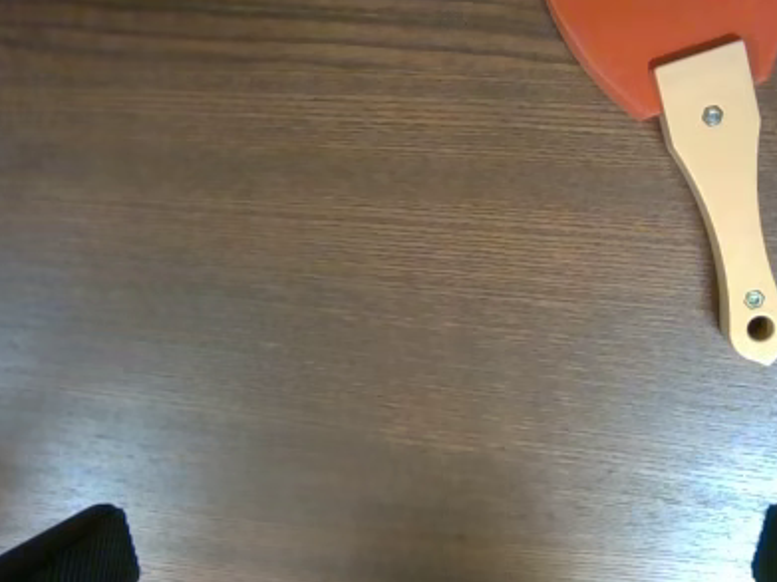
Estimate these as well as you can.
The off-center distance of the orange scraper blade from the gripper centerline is 3.3 inches to the right.
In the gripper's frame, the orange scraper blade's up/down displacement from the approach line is 2.9 inches up.
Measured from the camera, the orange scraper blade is 10.0 inches away.
